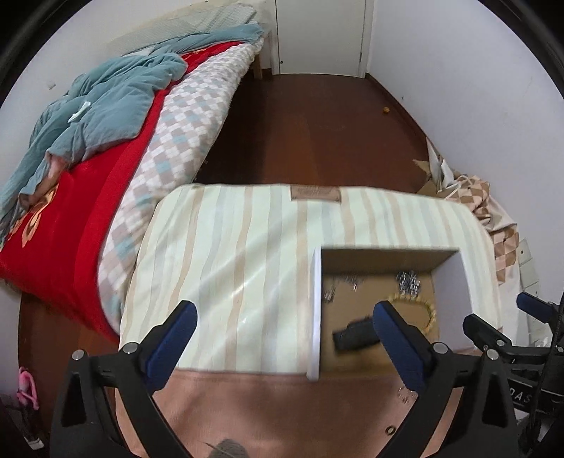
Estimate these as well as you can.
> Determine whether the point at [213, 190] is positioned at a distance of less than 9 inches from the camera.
no
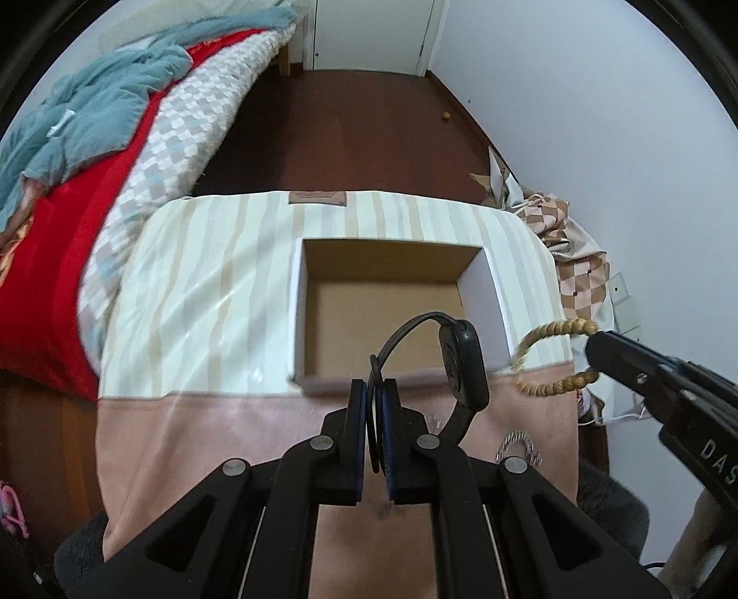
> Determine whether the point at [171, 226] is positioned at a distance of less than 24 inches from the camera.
yes
